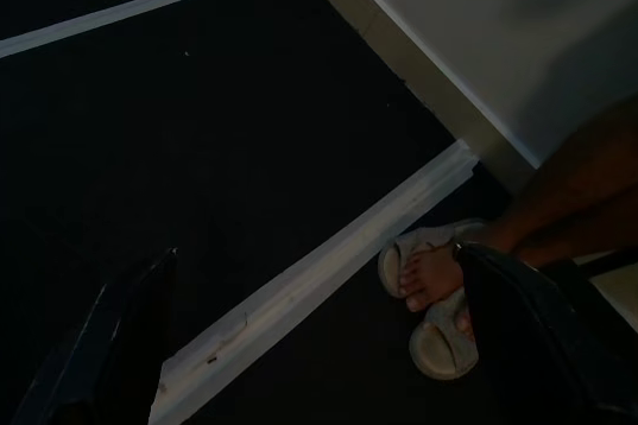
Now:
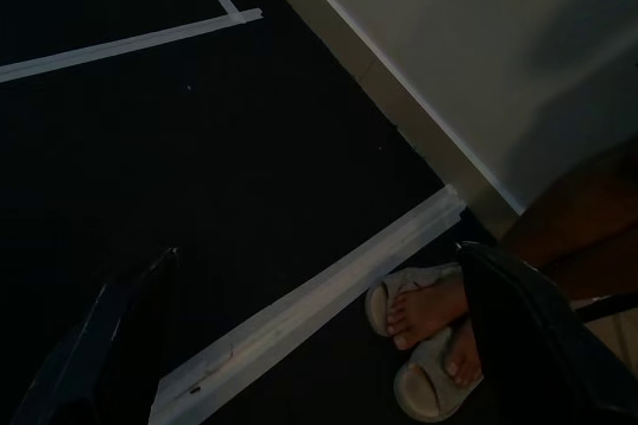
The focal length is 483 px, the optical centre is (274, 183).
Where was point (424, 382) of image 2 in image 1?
[440, 341]
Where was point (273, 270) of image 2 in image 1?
[284, 237]
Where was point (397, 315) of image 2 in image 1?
[409, 276]
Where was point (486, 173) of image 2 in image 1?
[499, 126]
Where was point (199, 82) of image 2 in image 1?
[197, 47]
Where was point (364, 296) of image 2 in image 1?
[376, 258]
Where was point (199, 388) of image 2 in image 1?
[215, 358]
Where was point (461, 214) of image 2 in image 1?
[474, 169]
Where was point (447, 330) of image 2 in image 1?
[460, 290]
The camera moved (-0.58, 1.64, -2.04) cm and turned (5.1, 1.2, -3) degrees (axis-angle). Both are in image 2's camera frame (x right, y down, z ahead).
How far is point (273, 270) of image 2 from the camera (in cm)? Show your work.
In image 1: (284, 237)
Lens distortion: small
With the camera's turn undone = (284, 237) rotated by (-5.1, -1.2, 3) degrees = (270, 281)
Parallax in y = 281 − 270 = 11 px
Pixels from centre = 281 − 183 = 98 px
Depth = (focal length × move down − pixels from centre × move ahead) / parallax = (483 × 1.64 − 98 × (-2.04)) / 11 = (792.12 − (-199.92)) / 11 = 992.04 / 11 = 90.2 cm
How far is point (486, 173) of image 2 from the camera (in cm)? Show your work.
In image 1: (499, 126)
Lens distortion: small
With the camera's turn undone = (499, 126) rotated by (-5.1, -1.2, 3) degrees = (487, 181)
Parallax in y = 181 − 173 = 8 px, too small to triangulate
Depth ≈ 106.4 cm
